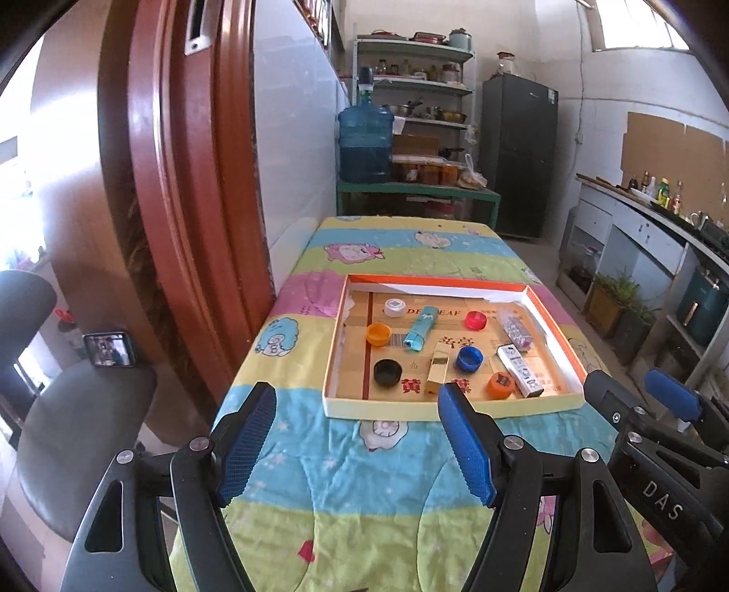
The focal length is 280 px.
1. Who's farther from the camera here, the surface at (331, 242) or the surface at (379, 543)? Use a full sentence.
Of the surface at (331, 242) and the surface at (379, 543), the more remote from the camera is the surface at (331, 242).
2. When you look at this photo, can you tell me which of the two, the surface at (490, 251) or the surface at (149, 287), is positioned farther away from the camera that took it? Use a full sentence.
Between the surface at (490, 251) and the surface at (149, 287), the object deeper in the scene is the surface at (490, 251).
3. Not the pixel distance, the real one: how far is the surface at (526, 196) from the surface at (460, 275)? Reply in plain English.
Straight-line distance, the surface at (526, 196) to the surface at (460, 275): 2163 millimetres.
4. What's the depth of the surface at (526, 196) in this frame? Use a full sentence.
Relative to the camera, the surface at (526, 196) sits at a depth of 1982 millimetres.
5. What's the depth of the surface at (434, 472) in this frame? Use a full sentence.
The distance from the camera to the surface at (434, 472) comes out to 209 millimetres.
6. For this image, determine the depth of the surface at (460, 275). Use a full sentence.
The distance from the camera to the surface at (460, 275) comes out to 498 millimetres.
7. From the surface at (149, 287), how far is the surface at (379, 543)? Use a full sentence.
Between the surface at (149, 287) and the surface at (379, 543), the distance is 449 millimetres.
